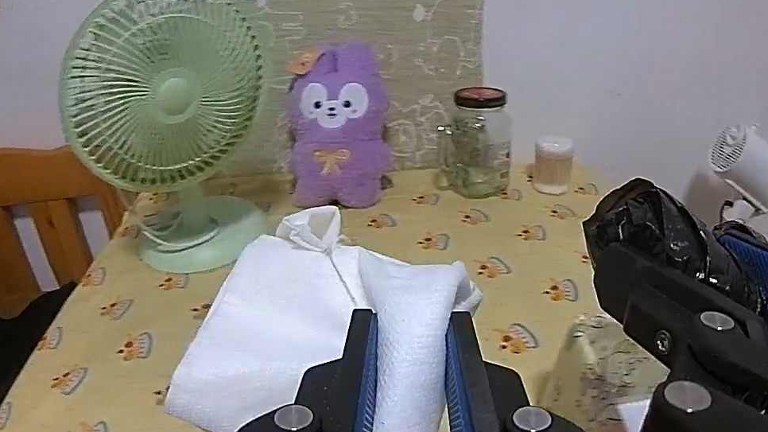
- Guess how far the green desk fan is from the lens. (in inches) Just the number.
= 15.7
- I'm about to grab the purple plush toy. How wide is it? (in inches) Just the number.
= 4.8
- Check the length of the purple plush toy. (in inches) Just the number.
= 8.8
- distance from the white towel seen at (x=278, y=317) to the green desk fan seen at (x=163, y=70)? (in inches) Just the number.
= 14.1
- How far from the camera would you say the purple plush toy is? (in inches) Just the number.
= 24.9
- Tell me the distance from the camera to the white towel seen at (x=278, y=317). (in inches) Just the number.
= 5.1
